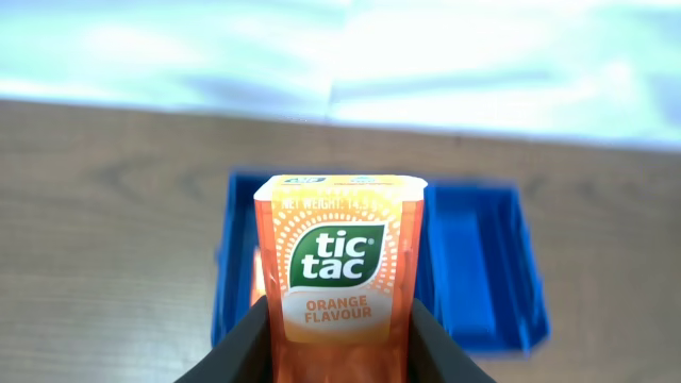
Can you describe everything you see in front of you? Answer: An orange Tic Tac box is held up close to the camera between two dark gripper fingers. Behind it, out of focus, is a blue tray on a brown, wood-like surface, with a bit of something orange showing inside. A pale, shiny area stretches across the top of the view.
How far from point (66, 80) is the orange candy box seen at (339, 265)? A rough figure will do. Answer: About 0.45 meters.
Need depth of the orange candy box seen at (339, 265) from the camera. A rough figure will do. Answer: About 0.07 meters.
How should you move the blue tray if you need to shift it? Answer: Grip it by a rim and keep it level so that anything inside doesn't slide out.
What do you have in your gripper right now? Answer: An orange-flavour Tic Tac box.
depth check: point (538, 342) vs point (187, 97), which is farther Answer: Point (187, 97).
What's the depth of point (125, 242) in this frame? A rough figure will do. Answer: About 0.35 meters.
